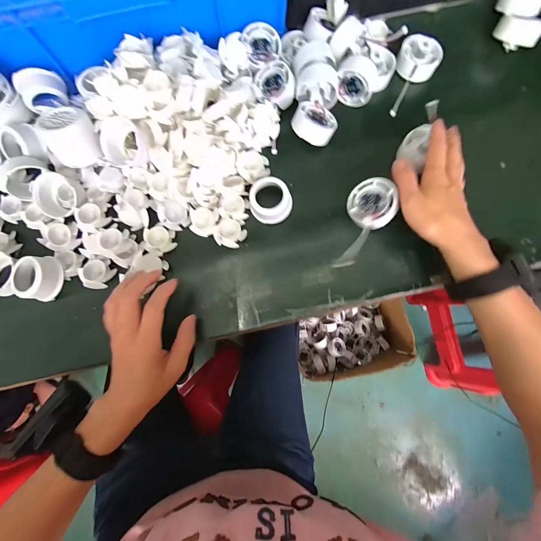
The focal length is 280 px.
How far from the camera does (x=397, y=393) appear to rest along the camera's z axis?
0.99 meters

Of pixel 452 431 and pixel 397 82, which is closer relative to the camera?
pixel 397 82

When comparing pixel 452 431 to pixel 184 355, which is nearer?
pixel 184 355

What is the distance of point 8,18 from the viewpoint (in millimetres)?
304

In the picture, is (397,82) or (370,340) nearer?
(397,82)

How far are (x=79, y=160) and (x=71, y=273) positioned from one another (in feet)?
0.46

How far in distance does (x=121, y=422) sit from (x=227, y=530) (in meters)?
0.13

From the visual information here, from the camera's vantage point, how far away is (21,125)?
354 millimetres

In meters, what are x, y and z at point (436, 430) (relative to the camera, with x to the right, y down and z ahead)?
(0.592, 0.572, 0.985)

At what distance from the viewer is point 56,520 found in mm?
248

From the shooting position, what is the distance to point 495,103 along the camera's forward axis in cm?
39.9

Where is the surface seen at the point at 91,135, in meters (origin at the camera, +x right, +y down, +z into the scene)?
(-0.220, -0.167, 0.339)

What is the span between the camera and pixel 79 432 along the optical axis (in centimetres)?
27.2

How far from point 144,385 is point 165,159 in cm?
25.0

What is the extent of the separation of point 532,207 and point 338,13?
36.1 cm

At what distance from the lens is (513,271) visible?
29.4cm

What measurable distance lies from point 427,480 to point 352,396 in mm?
358

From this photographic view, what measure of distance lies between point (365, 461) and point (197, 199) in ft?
3.46

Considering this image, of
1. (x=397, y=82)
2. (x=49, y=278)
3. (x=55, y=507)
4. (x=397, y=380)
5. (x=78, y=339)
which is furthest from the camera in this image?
(x=397, y=380)

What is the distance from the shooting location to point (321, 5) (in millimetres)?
380

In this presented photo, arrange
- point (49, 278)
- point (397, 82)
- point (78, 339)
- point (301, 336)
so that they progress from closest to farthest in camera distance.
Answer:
point (49, 278)
point (397, 82)
point (78, 339)
point (301, 336)

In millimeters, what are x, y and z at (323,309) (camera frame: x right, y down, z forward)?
(66, 47, 339)

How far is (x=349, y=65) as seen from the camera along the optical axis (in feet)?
1.17
